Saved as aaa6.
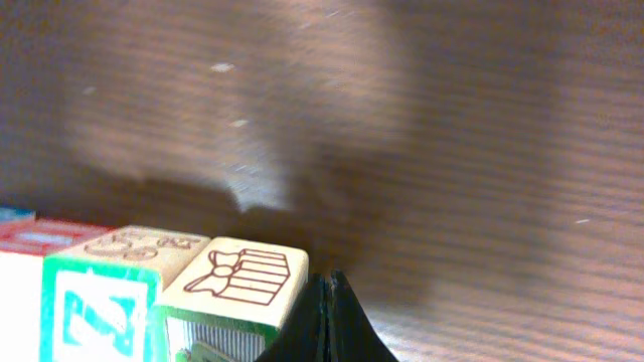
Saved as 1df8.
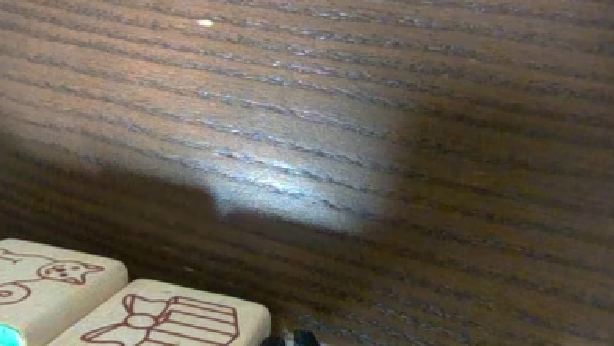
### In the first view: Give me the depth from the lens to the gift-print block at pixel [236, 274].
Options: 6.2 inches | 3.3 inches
3.3 inches

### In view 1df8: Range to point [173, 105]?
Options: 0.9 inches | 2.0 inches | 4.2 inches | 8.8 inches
4.2 inches

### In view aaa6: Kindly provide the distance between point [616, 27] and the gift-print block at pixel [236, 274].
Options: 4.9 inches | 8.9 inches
4.9 inches

